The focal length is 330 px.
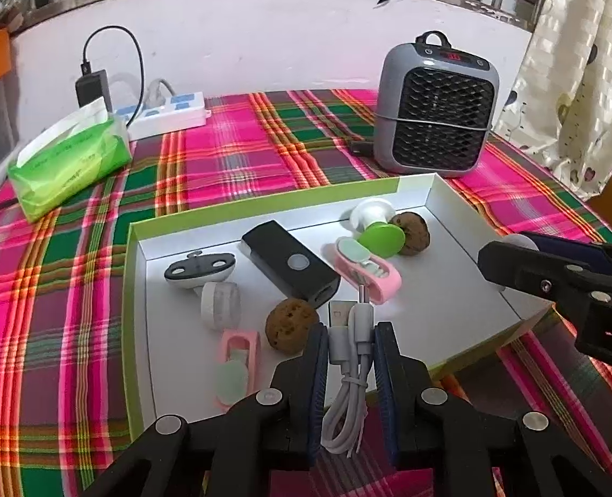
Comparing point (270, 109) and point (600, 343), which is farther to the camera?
point (270, 109)

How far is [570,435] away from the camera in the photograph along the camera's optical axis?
5.04 inches

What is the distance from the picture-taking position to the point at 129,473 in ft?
0.170

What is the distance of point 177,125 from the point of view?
14.75 inches

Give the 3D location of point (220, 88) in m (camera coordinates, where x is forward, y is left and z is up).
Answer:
(0.494, 0.149, 0.263)

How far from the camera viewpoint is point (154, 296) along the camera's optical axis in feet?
0.649

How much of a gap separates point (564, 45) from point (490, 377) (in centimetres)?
74.6

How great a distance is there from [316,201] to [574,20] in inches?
28.76

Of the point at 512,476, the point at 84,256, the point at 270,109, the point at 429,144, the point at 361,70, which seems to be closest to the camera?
the point at 512,476

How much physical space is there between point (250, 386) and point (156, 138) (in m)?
0.339

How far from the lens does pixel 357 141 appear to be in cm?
36.0

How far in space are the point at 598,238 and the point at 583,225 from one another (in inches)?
0.98

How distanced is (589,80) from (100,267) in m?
0.893

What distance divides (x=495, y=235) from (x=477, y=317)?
0.060 metres

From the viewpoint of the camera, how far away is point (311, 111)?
436 mm

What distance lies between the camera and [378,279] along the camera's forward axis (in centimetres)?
19.1

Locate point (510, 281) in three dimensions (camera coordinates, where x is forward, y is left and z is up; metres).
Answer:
(0.121, -0.086, -0.014)

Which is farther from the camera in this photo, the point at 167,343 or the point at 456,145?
the point at 456,145

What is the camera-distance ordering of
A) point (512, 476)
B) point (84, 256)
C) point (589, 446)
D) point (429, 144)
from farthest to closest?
point (429, 144), point (84, 256), point (589, 446), point (512, 476)

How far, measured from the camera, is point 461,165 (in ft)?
0.963

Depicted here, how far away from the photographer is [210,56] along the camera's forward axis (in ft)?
1.484

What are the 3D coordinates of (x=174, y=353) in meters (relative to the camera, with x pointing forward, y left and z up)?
(0.171, 0.076, -0.059)

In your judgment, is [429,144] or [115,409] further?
[429,144]
